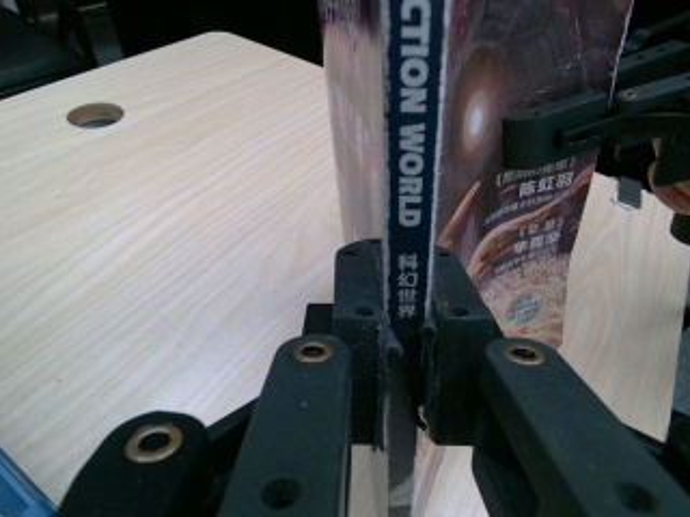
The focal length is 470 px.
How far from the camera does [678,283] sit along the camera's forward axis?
1.163 ft

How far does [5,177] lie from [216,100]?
0.679 ft

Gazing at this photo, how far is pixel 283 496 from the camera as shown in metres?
0.051

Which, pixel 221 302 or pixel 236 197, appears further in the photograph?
pixel 236 197

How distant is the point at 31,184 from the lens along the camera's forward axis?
0.366 m

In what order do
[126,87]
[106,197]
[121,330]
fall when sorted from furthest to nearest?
1. [126,87]
2. [106,197]
3. [121,330]

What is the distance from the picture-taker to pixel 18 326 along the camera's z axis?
0.275 m

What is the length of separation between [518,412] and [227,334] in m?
0.245

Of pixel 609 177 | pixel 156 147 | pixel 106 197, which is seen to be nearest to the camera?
pixel 106 197

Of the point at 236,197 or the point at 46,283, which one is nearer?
the point at 46,283

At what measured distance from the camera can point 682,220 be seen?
0.243 meters

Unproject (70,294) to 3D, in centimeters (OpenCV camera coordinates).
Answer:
(-17.3, 2.2, 29.6)

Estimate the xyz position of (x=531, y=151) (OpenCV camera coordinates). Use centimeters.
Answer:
(7.4, -4.2, 18.3)

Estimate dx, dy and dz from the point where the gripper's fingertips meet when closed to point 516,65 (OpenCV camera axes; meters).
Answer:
(0.051, -0.079, 0.057)

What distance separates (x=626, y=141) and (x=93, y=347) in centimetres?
28.8

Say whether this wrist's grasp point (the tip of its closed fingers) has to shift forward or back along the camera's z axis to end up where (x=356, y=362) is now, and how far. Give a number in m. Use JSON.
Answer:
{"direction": "back", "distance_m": 0.030}

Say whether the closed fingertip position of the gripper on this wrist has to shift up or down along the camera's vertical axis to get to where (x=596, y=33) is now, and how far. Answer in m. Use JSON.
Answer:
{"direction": "up", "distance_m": 0.092}

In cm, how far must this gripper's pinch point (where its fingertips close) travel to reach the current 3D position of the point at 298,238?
24.4

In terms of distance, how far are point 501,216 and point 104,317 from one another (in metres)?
0.235

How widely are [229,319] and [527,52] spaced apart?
0.217m

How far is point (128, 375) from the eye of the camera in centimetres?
26.0

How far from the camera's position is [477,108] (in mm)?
171

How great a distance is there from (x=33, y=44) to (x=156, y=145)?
84.0 cm

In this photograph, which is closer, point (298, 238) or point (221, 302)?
point (221, 302)

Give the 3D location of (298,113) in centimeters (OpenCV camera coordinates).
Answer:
(-4.8, -15.1, 48.5)

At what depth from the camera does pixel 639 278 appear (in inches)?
13.96

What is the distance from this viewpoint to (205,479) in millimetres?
61
